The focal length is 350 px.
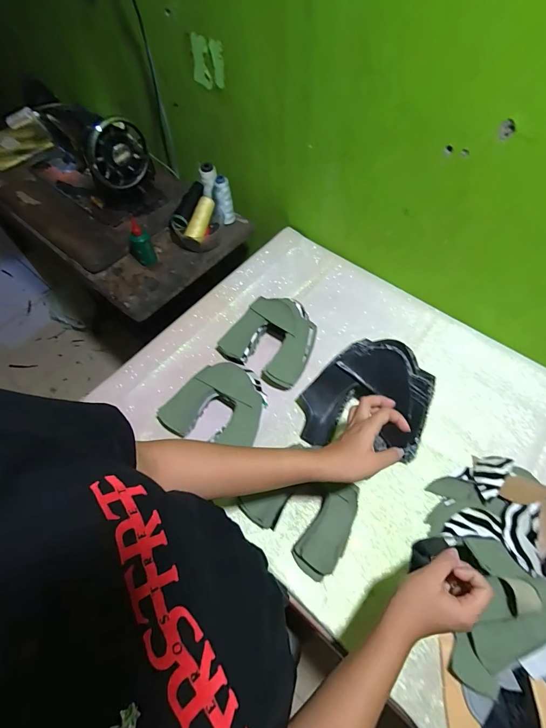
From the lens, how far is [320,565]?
0.485 meters

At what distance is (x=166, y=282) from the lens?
80.2 cm

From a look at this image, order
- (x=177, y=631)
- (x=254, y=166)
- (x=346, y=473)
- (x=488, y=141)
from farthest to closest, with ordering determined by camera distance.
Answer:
(x=254, y=166) → (x=488, y=141) → (x=346, y=473) → (x=177, y=631)

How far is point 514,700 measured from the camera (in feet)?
1.381

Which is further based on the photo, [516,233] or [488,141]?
[516,233]

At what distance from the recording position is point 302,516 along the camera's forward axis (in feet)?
1.787

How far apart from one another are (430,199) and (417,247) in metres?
0.105

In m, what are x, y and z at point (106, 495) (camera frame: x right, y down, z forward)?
(-0.099, 0.078, 0.206)

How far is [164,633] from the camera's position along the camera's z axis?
0.609 feet

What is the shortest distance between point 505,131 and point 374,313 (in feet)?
1.159

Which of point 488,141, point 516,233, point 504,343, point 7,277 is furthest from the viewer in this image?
point 7,277

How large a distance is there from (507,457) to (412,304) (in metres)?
0.340

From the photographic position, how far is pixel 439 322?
71.7 centimetres

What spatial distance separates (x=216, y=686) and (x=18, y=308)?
6.258ft

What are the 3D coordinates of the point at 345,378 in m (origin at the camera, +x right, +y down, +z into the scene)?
(0.123, 0.024, 0.587)

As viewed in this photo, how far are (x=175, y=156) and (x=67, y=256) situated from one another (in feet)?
1.518

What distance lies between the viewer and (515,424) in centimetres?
61.1

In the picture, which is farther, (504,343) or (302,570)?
(504,343)

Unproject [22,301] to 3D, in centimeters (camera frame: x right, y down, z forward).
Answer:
(-118.2, -29.4, 163.5)

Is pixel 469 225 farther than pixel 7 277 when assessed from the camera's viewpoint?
No

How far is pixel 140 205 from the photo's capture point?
0.864 metres

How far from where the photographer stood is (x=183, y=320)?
2.337ft

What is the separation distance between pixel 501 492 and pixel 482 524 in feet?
0.193
